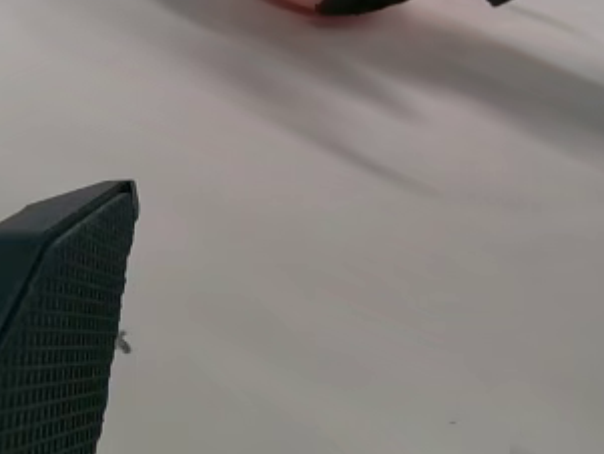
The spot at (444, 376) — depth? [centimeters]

25.4 centimeters.

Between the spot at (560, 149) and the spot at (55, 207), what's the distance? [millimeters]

310 millimeters.

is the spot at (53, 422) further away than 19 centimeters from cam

No.

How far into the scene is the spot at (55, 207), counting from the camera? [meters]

0.089 meters.

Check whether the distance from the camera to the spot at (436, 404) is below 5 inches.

No.

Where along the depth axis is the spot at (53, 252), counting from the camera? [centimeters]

7.7 centimeters.

